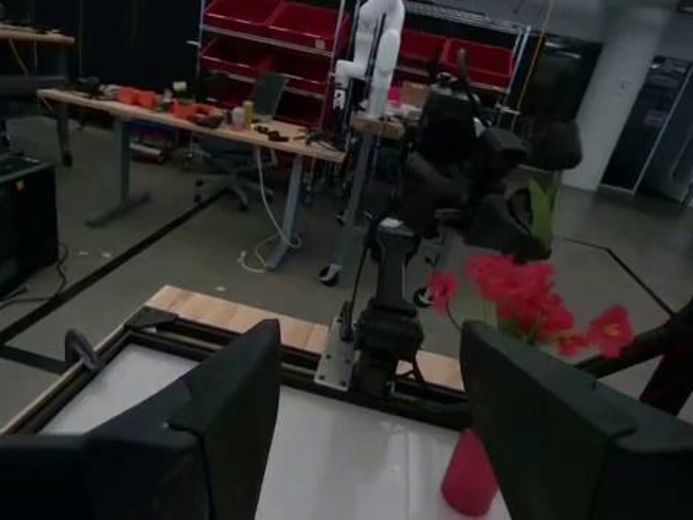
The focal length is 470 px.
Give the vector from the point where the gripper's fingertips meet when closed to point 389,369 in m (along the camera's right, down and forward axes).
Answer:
(0.052, 0.133, 0.546)

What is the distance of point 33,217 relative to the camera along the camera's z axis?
2235 millimetres

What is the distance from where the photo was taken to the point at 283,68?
3.95 m

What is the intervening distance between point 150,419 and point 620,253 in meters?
5.30

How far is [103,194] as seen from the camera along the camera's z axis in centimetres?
348.6

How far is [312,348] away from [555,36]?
5775mm

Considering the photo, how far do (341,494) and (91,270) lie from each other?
241.5cm

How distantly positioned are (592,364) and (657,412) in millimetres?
614

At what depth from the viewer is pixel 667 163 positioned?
230.85 inches

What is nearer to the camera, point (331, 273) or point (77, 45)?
point (331, 273)

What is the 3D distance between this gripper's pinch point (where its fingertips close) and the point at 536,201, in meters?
0.45

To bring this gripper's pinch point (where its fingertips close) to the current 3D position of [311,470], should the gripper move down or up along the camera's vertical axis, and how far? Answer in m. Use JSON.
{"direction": "down", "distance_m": 0.229}

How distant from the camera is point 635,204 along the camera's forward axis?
20.136ft

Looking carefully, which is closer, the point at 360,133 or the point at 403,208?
the point at 403,208

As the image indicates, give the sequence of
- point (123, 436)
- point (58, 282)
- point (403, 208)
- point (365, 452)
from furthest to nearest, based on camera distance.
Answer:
point (58, 282)
point (365, 452)
point (403, 208)
point (123, 436)

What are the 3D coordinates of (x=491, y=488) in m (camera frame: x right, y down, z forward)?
(0.161, 0.254, 0.518)

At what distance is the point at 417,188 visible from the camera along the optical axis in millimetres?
488

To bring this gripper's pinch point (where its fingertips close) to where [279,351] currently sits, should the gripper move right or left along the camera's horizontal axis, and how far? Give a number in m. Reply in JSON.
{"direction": "left", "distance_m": 0.021}

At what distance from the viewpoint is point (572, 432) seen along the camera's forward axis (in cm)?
6.6

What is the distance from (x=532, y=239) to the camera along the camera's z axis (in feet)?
1.55

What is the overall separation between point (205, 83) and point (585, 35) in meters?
4.38

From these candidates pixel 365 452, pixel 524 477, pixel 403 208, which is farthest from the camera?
pixel 365 452

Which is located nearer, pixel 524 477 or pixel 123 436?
pixel 123 436

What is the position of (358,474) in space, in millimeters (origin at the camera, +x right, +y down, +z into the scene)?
(14, 258, 559)

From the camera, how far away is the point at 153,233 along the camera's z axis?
10.071 ft

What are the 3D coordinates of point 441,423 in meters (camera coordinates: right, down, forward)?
(0.134, 0.233, 0.664)

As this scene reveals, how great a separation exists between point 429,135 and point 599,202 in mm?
6314
